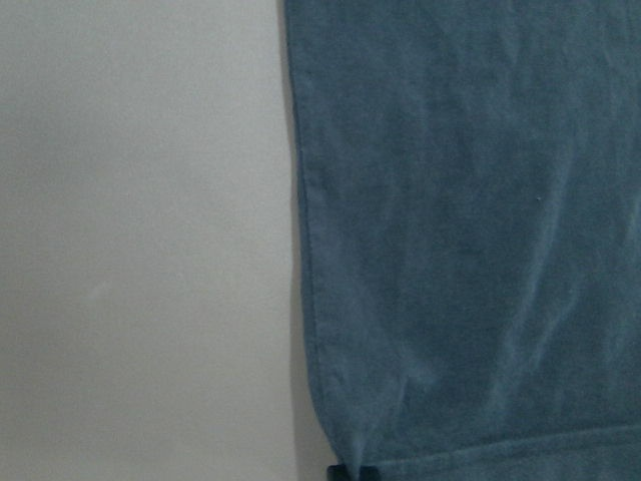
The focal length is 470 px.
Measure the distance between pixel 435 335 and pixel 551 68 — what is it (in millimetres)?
124

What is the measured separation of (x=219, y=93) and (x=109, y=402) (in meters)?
0.114

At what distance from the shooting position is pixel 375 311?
17.4cm

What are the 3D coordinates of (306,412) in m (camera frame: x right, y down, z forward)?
(-0.005, 0.060, 0.165)

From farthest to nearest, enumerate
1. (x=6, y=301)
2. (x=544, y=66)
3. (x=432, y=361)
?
(x=544, y=66) > (x=432, y=361) > (x=6, y=301)

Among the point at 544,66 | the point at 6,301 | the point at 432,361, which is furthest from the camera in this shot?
the point at 544,66

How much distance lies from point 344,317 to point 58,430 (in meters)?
0.101

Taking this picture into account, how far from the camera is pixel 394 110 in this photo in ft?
0.600

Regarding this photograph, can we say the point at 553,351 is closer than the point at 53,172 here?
No

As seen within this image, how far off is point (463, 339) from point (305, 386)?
0.063 metres

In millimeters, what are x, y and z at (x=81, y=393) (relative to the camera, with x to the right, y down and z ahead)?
(-79, 49, 153)

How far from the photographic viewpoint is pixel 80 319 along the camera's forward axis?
0.510 feet

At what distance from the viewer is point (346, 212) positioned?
0.175m

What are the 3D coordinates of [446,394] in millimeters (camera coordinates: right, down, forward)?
(47, 57, 175)

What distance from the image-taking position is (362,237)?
0.577 feet

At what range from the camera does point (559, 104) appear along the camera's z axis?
0.643 ft

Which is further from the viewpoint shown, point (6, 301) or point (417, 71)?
point (417, 71)

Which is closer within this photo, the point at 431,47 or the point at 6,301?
the point at 6,301

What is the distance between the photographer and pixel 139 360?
0.515 feet

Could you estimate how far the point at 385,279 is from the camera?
17.7 centimetres

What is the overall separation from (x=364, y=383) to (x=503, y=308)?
2.45 inches

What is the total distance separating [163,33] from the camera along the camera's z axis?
0.171 m

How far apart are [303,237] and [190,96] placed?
0.217 feet
